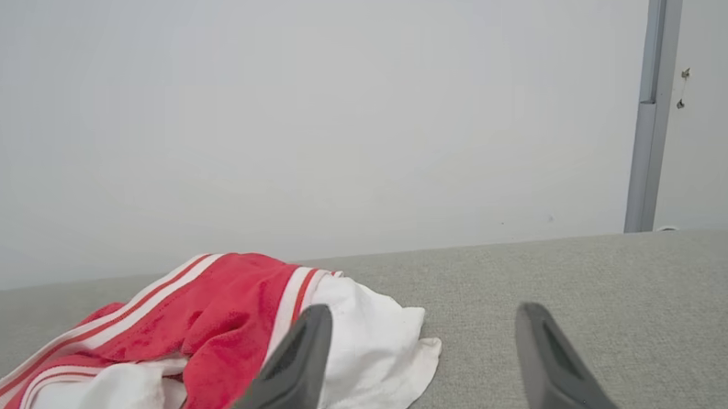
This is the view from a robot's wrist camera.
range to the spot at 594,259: 37.9 cm
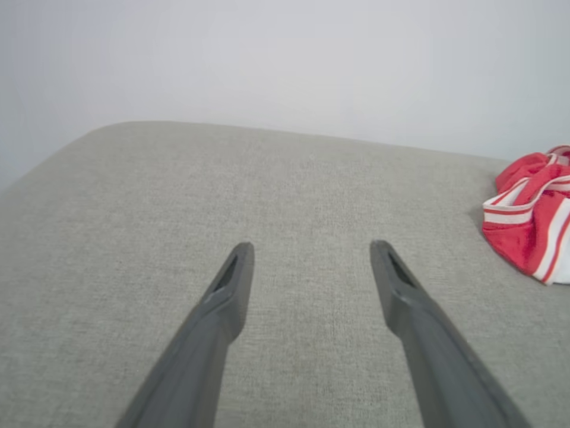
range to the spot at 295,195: 30.2 cm
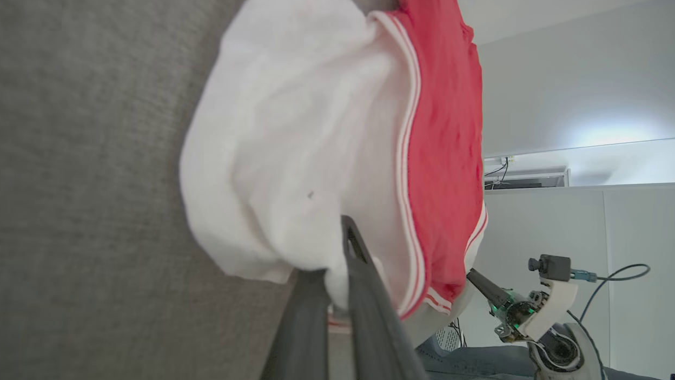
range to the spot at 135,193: 7.0 cm
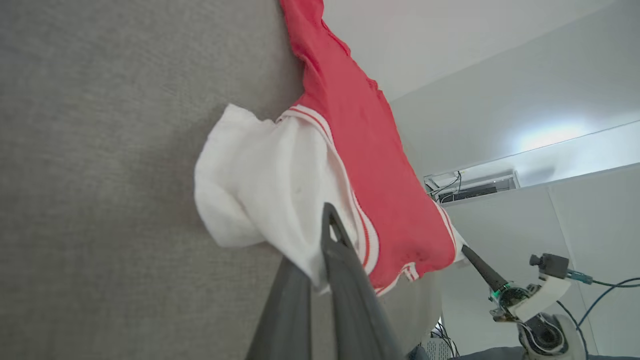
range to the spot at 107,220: 11.0 cm
